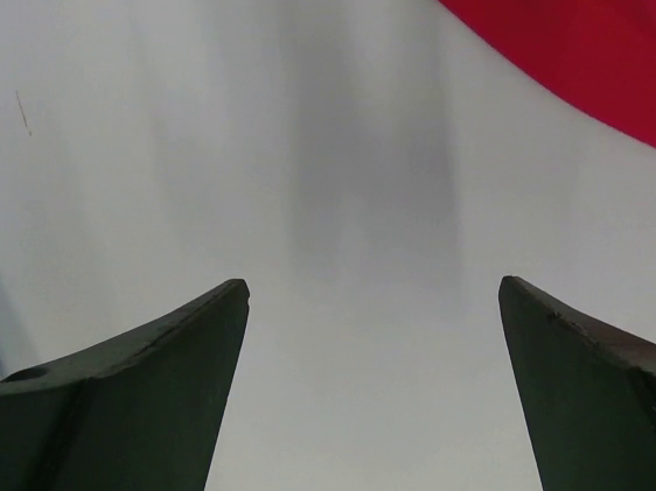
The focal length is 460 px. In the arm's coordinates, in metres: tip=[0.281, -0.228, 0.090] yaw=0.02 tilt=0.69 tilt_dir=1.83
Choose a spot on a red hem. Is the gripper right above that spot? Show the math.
Red hem: at (607, 43)
Going straight down, the gripper lands at: (404, 234)
Gap right in the picture ≈ 0.084 m
Gap up in the picture ≈ 0.085 m
Picture right, in the arm's axes = (cos(yaw), sin(yaw)) = (cos(0.02), sin(0.02)) = (1.000, 0.020)
Picture up, in the arm's axes = (-sin(yaw), cos(yaw)) = (-0.020, 1.000)
Move = gap right × picture right + gap up × picture up = 0.084 × (1.000, 0.020) + 0.085 × (-0.020, 1.000) = (0.082, 0.087) m
Target = tip + move = (0.281, -0.228) + (0.082, 0.087) = (0.363, -0.141) m
Distance to move = √(0.082² + 0.087²) = 0.120 m
Lined up (within 0.02 m)? 0.120 ≥ 0.02, so no
